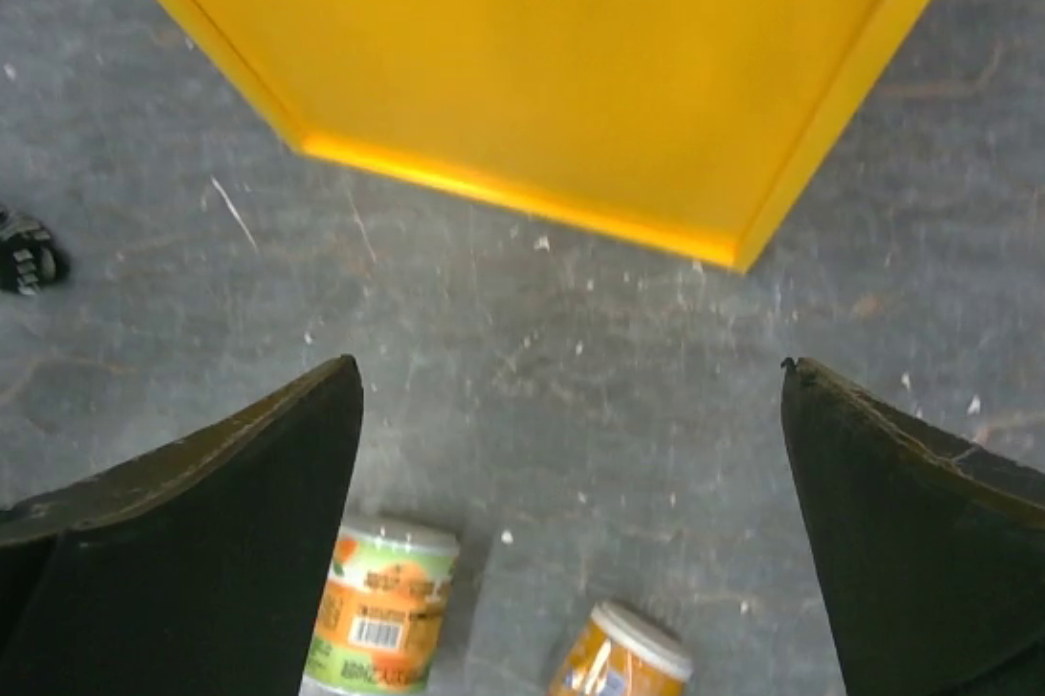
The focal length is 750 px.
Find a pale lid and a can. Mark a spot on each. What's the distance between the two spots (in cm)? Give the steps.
Pale lid: pixel (644, 639), depth ~ 41.2 cm
Can: pixel (613, 693), depth ~ 40.6 cm
Gap across the image ~ 3.2 cm
Depth gap = 41.2 - 40.6 = 0.6 cm
Total distance = sqrt(gap across the image**2 + depth gap**2) = sqrt(3.2**2 + 0.6**2) = 3.3 cm
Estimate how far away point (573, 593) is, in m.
0.48
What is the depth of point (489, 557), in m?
0.49
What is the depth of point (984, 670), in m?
0.08
